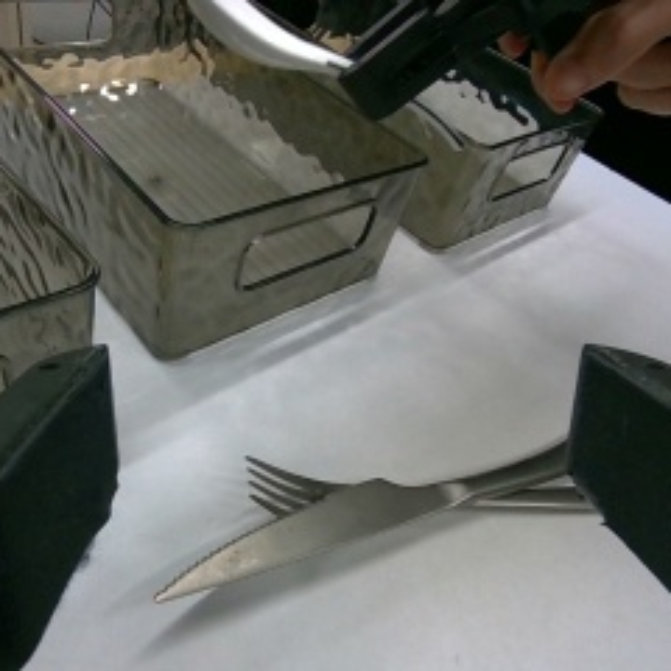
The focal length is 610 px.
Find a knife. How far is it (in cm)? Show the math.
Pixel: (373, 507)
Opposite edges: (349, 487), (365, 537)
Apparent size = sqrt((365 - 349)^2 + (537 - 487)^2) = 52 px
Actual size: about 1.9 cm
Distance from the camera = focal length * actual size / apparent size = 610 * 1.9 / 52 = 22.3 cm
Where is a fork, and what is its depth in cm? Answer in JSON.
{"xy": [286, 493], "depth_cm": 23.4}
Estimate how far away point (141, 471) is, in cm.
23.4
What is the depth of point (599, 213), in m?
0.48
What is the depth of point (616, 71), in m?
0.21
